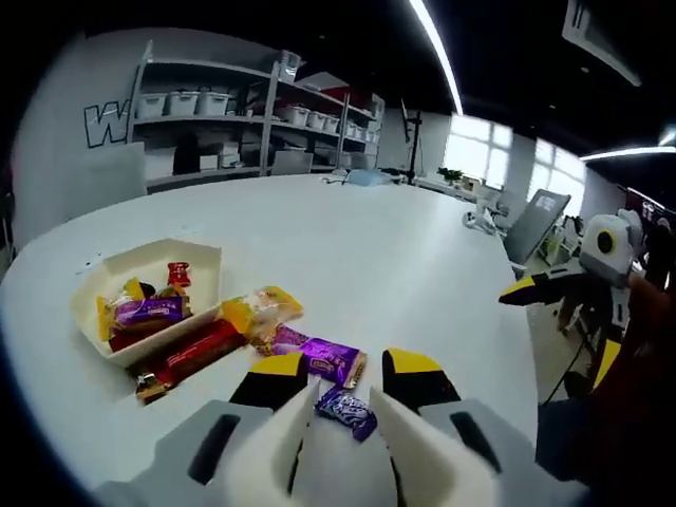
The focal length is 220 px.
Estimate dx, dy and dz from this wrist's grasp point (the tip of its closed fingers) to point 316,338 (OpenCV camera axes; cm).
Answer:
(-1.8, 1.5, 4.2)

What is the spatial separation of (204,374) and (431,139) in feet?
18.724

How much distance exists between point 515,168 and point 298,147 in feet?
15.383

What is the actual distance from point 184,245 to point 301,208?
370 millimetres

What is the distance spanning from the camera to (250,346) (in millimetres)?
165

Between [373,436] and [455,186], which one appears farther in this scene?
[455,186]

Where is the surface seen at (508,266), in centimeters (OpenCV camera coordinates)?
(37.3, 2.7, 40.2)

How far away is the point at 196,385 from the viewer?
4.65 inches

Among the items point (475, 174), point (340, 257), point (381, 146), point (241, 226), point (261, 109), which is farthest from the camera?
point (381, 146)

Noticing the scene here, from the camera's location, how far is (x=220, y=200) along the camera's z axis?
23.43 inches

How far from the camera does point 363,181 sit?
3.761 feet

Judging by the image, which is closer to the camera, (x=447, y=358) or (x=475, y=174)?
(x=447, y=358)

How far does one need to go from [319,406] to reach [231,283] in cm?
18.0

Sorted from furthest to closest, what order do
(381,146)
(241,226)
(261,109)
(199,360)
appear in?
(381,146) → (261,109) → (241,226) → (199,360)

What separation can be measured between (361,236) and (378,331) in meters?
0.260

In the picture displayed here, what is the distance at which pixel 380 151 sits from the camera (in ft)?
16.404

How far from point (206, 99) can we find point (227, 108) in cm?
82.2

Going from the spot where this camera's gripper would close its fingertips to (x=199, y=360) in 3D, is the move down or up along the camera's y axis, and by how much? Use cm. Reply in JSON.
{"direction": "down", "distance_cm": 3.0}

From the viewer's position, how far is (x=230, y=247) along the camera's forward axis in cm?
32.4

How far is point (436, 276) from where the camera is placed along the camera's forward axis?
1.061ft

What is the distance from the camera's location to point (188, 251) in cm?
24.4

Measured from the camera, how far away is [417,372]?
75mm

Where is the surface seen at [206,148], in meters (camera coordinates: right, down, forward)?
(-1.579, -1.228, 2.018)

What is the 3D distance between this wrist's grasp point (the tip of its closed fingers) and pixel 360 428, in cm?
6.1

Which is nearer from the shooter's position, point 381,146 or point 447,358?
point 447,358

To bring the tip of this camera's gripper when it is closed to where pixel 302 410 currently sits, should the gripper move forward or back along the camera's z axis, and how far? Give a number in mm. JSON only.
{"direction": "back", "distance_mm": 60}

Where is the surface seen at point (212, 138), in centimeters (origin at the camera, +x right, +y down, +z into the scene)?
(-151.7, -134.8, 202.5)
